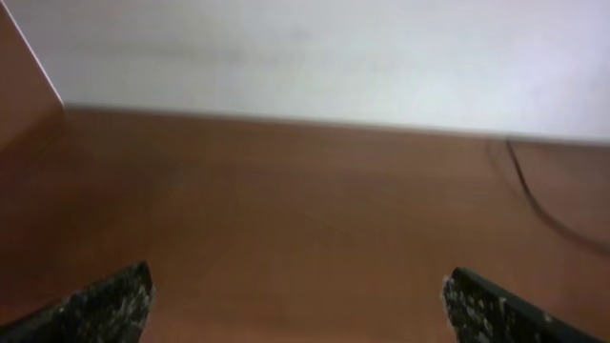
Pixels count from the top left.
Has the spot at pixel (342, 325) got more than 19 centimetres of space between it and the camera? Answer yes or no.
Answer: yes
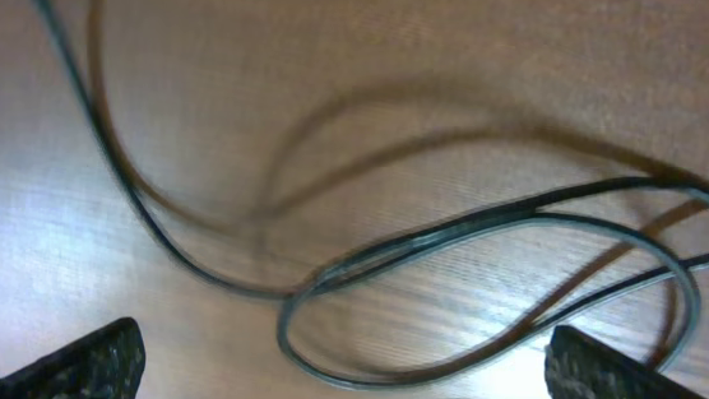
Has the spot at pixel (497, 101) got more than 40 centimetres of space between it and the camera? Answer yes or no.
Answer: no
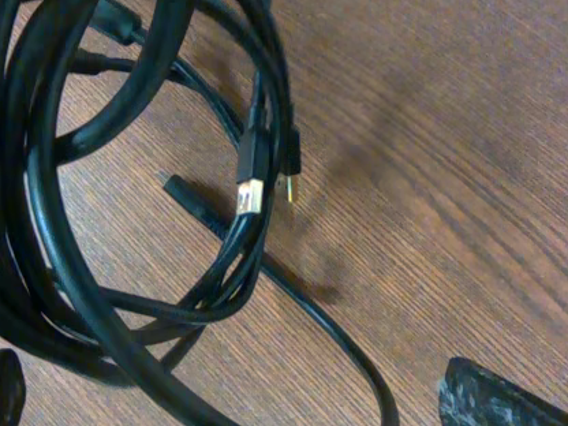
Has the spot at pixel (339, 292) got more than 40 centimetres of space between it and the camera? Answer yes or no.
Answer: no
